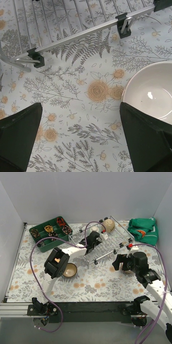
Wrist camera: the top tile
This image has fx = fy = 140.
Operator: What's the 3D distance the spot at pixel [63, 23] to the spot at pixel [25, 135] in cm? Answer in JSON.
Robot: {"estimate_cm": 30.0}
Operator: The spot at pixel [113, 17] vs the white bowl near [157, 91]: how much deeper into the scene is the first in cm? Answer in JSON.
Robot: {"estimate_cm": 4.4}
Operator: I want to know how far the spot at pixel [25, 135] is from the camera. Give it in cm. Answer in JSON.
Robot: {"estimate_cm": 10.5}
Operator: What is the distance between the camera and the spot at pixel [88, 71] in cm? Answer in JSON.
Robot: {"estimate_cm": 30.6}
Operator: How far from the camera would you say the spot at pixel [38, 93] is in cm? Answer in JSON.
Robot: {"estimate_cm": 32.7}
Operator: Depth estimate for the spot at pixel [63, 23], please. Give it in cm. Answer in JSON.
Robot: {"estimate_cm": 33.9}
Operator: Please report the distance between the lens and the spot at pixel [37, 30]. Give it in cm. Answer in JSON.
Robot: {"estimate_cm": 35.2}
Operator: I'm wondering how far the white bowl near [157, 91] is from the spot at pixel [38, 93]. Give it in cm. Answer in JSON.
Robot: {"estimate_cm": 25.1}
